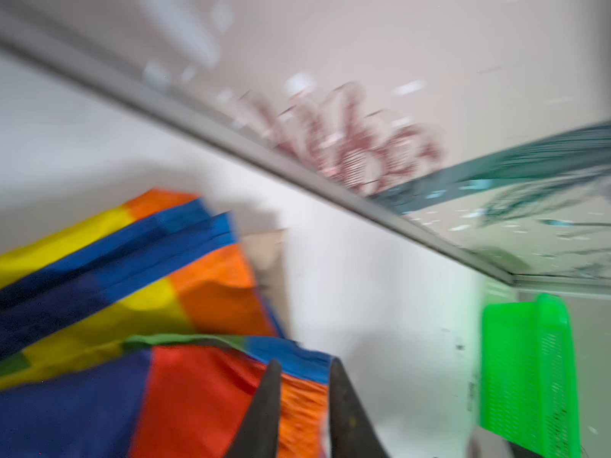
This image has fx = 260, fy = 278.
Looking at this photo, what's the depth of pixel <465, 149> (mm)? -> It's about 256 millimetres away.
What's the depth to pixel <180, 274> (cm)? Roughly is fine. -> 16 centimetres or so.
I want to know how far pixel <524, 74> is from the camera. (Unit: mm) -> 171 millimetres, roughly.
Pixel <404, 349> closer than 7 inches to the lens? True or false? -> False.
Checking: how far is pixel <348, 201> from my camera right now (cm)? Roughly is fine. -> The camera is 34 centimetres from pixel <348, 201>.
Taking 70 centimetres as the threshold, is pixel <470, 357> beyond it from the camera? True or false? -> False.
